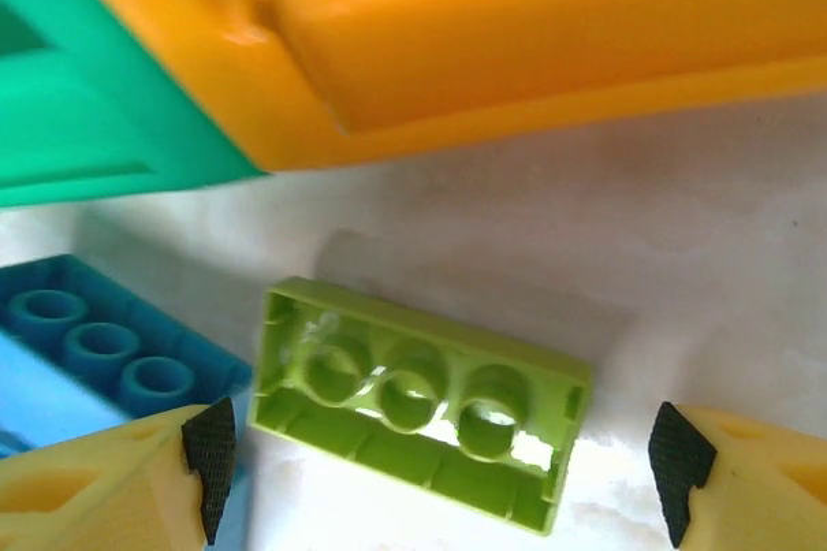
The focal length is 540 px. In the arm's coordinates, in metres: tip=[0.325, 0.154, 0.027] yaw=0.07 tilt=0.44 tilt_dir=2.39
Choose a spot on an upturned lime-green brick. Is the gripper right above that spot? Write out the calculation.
Upturned lime-green brick: at (424, 421)
Where the gripper would land: (456, 406)
Gap right in the image ≈ -0.006 m
Gap up in the image ≈ -0.004 m
Image right, in the arm's axes = (cos(yaw), sin(yaw)) = (cos(0.07), sin(0.07)) = (0.998, 0.070)
Image up, in the arm's axes = (-sin(yaw), cos(yaw)) = (-0.070, 0.998)
Move = gap right × image right + gap up × image up = -0.006 × (0.998, 0.070) + (-0.004) × (-0.070, 0.998) = (-0.006, -0.004) m
New position = tip + move = (0.325, 0.154) + (-0.006, -0.004) = (0.319, 0.150) m
Length of the move = √((-0.006)² + (-0.004)²) = 0.007 m
Lined up (within 0.02 m)? 0.007 < 0.02, so yes
